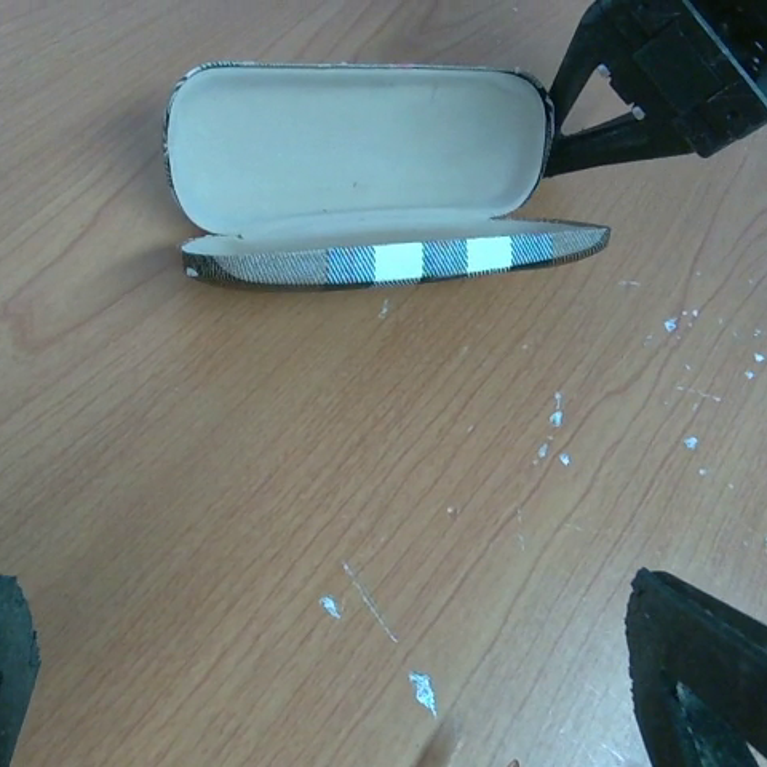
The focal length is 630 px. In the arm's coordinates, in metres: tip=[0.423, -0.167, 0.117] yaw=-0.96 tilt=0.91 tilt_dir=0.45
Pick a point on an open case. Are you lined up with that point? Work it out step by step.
Open case: pixel (349, 158)
Where the gripper would land if it went straight down: (255, 656)
Gap right in the image ≈ 0.027 m
Gap up in the image ≈ 0.182 m
Image right, in the arm's axes = (cos(yaw), sin(yaw)) = (cos(-0.96), sin(-0.96)) = (0.574, -0.819)
Image up, in the arm's axes = (-sin(yaw), cos(yaw)) = (0.819, 0.574)
Move = gap right × image right + gap up × image up = 0.027 × (0.574, -0.819) + 0.182 × (0.819, 0.574) = (0.165, 0.082) m
New position = tip + move = (0.423, -0.167) + (0.165, 0.082) = (0.588, -0.085) m
Distance to move = √(0.165² + 0.082²) = 0.184 m
Lined up (within 0.02 m)? 0.184 ≥ 0.02, so no
